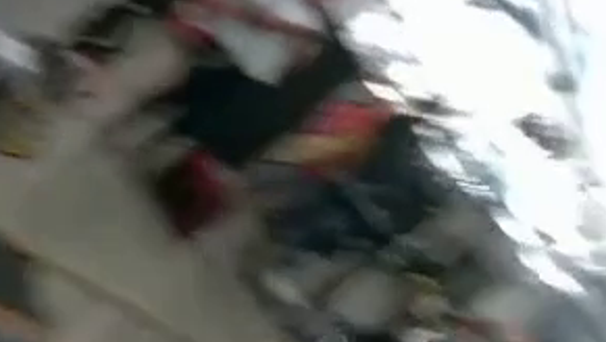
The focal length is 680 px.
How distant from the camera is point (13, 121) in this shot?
289.0 centimetres

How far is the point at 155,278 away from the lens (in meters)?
2.827

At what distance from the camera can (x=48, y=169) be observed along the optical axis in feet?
9.308

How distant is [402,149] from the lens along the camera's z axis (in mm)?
3969

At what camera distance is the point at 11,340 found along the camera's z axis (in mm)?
393

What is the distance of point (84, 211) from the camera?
278.8 centimetres

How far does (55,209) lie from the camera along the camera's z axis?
2580mm
